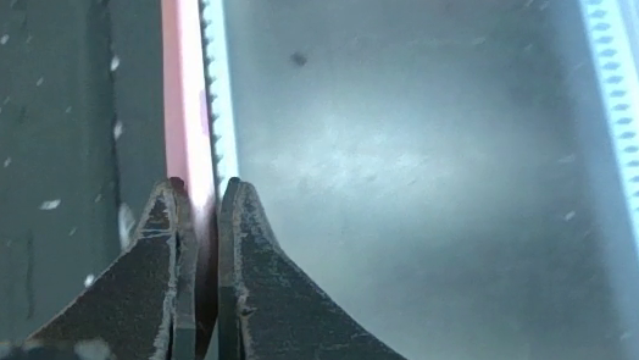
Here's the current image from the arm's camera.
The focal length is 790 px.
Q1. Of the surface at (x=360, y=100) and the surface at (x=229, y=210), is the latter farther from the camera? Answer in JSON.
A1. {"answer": false}

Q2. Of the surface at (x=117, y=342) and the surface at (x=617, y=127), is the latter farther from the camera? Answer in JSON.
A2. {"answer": true}

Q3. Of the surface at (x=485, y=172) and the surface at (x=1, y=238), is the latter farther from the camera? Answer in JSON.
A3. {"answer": false}

